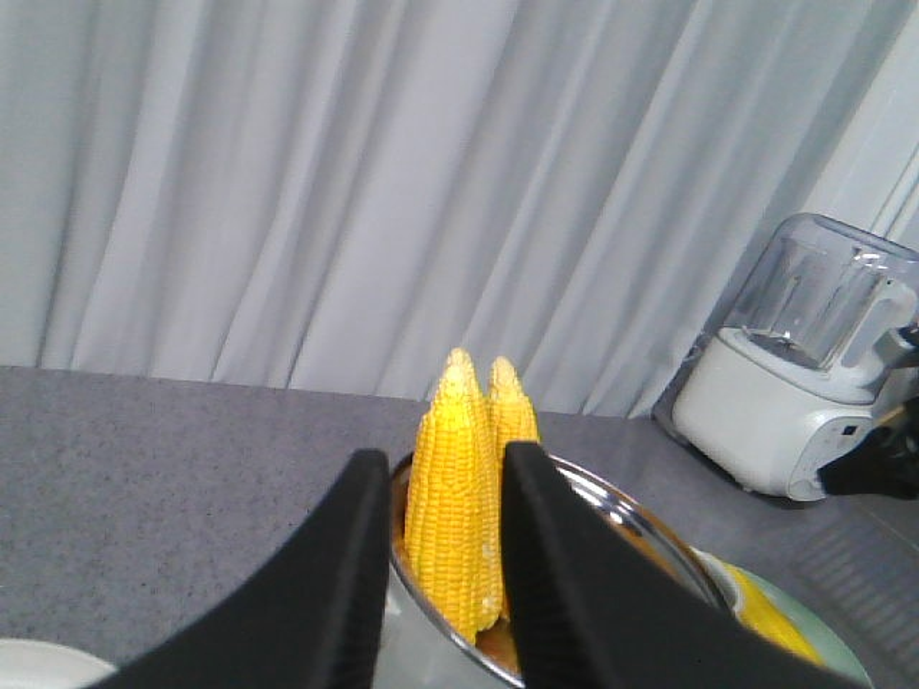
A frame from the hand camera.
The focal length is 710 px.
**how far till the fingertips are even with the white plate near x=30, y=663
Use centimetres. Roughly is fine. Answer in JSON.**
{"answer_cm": 19}

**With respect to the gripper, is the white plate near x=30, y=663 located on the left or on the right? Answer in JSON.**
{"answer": "left"}

